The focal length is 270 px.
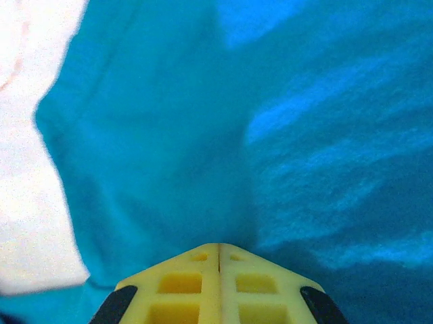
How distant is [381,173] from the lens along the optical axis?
70mm

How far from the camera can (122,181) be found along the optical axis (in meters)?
0.117

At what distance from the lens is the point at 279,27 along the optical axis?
7.6cm

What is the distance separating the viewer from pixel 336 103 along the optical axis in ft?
0.240

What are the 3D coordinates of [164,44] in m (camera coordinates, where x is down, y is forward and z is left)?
(-0.042, 0.094, 0.018)

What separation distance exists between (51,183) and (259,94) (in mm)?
124

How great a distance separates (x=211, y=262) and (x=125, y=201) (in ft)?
0.189

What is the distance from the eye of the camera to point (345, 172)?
0.075 meters

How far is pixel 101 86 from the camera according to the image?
0.376ft

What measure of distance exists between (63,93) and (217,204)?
0.091m

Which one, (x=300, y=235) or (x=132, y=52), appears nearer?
(x=300, y=235)

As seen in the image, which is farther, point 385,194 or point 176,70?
point 176,70

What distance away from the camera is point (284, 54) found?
7.7cm

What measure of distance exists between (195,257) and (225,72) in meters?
0.059

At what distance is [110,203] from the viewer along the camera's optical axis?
0.401 ft

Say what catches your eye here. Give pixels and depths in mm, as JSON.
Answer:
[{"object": "t-shirt", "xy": [325, 135], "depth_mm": 76}]

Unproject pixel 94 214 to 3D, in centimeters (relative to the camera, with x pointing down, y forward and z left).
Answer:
(2.6, 12.9, 5.9)
